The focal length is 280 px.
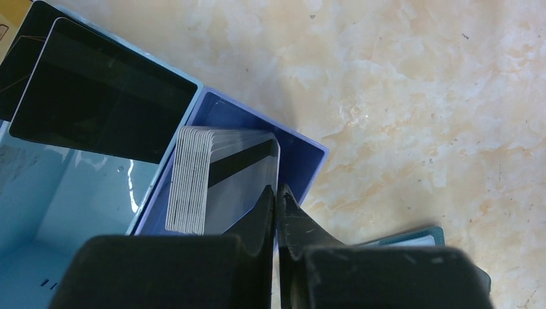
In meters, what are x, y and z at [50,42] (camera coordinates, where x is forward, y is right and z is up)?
(0.110, -0.091, 0.045)

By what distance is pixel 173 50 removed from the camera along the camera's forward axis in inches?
7.90

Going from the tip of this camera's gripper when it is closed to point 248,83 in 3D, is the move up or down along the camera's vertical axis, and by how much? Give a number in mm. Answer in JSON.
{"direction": "up", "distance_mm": 73}

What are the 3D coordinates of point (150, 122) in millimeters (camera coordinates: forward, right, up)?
(158, -72, 18)

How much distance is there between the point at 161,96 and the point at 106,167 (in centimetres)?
9.0

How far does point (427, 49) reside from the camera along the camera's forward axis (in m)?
0.223

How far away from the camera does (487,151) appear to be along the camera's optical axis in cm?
24.5

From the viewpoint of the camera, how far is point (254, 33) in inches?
8.09

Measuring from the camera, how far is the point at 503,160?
248 millimetres

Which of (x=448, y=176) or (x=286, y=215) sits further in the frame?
(x=448, y=176)

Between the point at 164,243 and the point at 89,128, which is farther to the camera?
the point at 89,128

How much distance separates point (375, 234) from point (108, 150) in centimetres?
21.4

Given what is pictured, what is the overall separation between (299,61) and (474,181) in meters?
0.190

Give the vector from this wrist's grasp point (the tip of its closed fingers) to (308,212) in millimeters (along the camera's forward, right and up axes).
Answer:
(84, 26, -29)

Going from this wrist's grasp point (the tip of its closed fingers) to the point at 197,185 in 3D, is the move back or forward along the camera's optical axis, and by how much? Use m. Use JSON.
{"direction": "back", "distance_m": 0.043}

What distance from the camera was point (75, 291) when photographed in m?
0.030

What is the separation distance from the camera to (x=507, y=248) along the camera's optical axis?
264 millimetres

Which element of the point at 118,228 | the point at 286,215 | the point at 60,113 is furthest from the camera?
the point at 118,228

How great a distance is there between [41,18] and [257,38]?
0.128 meters

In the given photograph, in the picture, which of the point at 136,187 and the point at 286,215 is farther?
the point at 136,187

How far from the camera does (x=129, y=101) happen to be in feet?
0.472

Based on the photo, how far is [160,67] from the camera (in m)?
0.145

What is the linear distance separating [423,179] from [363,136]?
69 millimetres

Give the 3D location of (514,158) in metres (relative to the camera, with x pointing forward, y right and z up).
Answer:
(0.249, 0.215, -0.004)

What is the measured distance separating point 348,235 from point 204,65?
0.600ft

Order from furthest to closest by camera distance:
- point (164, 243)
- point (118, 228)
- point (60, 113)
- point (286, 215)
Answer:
point (118, 228) → point (60, 113) → point (286, 215) → point (164, 243)

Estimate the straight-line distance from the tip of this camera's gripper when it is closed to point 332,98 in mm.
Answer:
105
